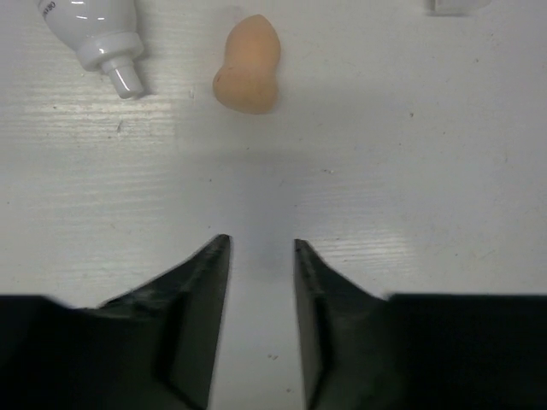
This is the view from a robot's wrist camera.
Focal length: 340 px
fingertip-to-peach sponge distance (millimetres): 103
